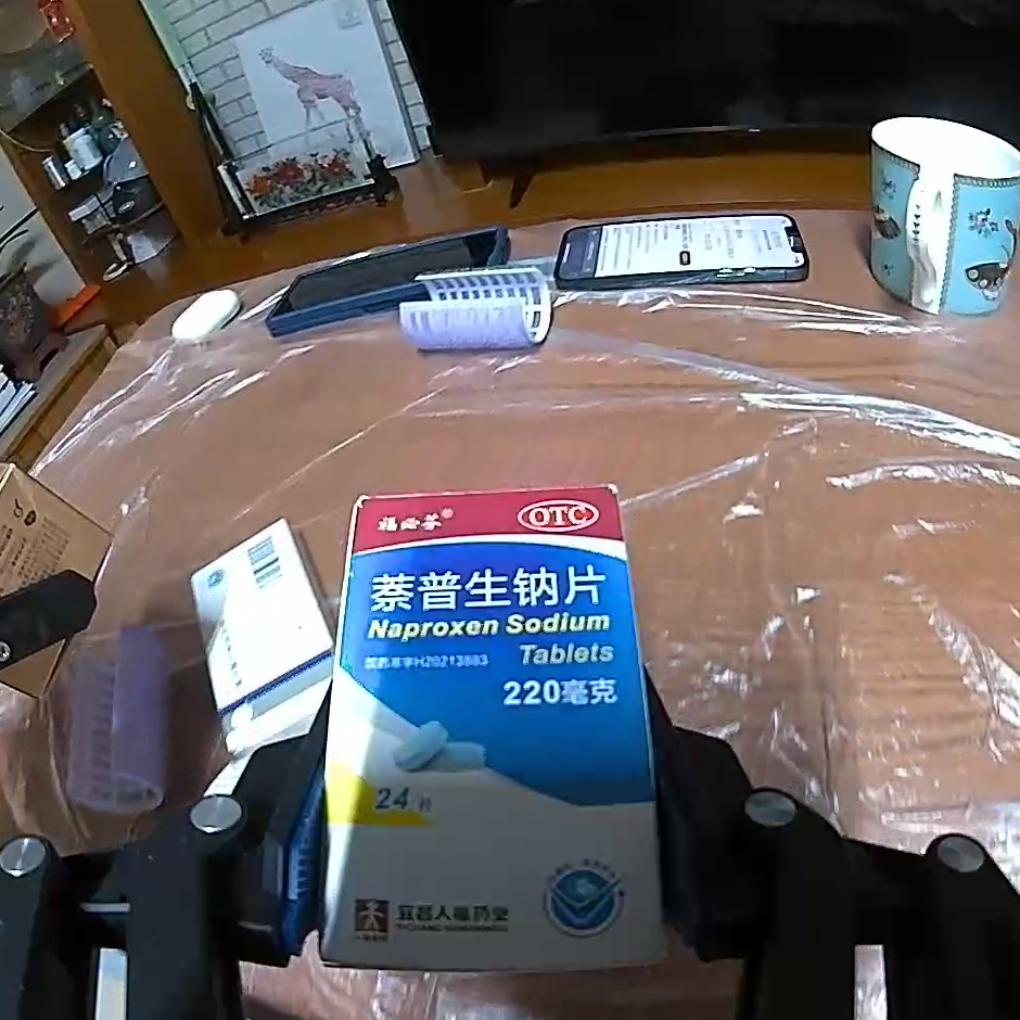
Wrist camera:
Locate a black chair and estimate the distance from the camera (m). no black chair in view
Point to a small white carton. (260, 622)
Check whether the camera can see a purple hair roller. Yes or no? yes
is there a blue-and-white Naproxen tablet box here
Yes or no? yes
